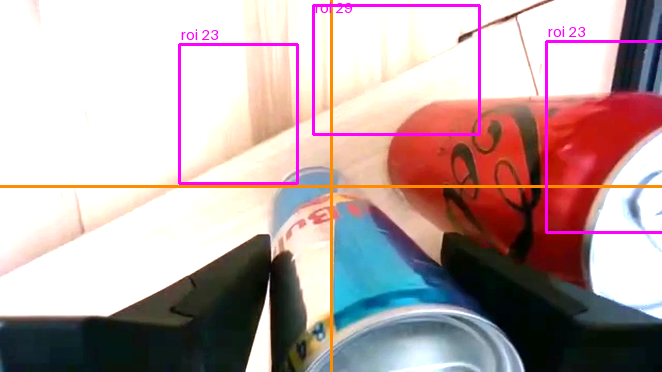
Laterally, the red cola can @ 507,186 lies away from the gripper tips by four centimetres right.
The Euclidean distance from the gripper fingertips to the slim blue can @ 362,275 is three centimetres.
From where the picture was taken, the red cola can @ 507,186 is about ten centimetres away.
